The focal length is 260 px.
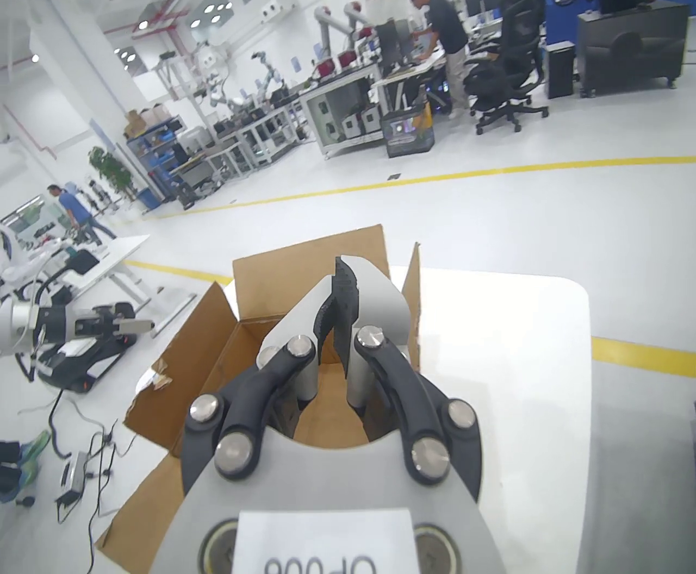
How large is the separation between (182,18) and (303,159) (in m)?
4.493

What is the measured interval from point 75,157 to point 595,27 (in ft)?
23.928

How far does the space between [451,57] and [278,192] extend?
2338 millimetres

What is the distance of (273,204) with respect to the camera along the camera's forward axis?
315.8 cm

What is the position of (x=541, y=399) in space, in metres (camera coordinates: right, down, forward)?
(0.290, 0.177, 0.353)

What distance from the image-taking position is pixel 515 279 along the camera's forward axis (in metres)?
0.508

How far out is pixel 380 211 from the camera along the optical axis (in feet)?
6.852

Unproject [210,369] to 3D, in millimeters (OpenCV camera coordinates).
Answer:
(-218, 160, 439)

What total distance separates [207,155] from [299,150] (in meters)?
1.543

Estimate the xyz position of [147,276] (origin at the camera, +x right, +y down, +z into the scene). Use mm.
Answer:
(-2264, 11, 3027)

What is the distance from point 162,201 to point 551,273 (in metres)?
5.944

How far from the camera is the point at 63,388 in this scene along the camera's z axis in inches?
67.32

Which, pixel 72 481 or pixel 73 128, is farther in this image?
pixel 73 128

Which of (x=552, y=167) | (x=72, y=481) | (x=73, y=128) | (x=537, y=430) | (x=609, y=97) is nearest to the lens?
(x=537, y=430)

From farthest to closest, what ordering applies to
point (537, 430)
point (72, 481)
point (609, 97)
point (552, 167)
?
point (609, 97)
point (552, 167)
point (72, 481)
point (537, 430)

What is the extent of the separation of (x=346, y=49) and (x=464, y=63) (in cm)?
165.8

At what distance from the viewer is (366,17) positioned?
2.939 metres

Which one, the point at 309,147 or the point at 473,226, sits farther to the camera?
the point at 309,147

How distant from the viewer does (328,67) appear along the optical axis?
10.177 ft

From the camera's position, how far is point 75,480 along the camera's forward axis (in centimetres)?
122.5

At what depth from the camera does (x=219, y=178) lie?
4.665 meters

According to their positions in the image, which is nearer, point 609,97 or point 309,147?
point 609,97

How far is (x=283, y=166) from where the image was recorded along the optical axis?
4.160 m
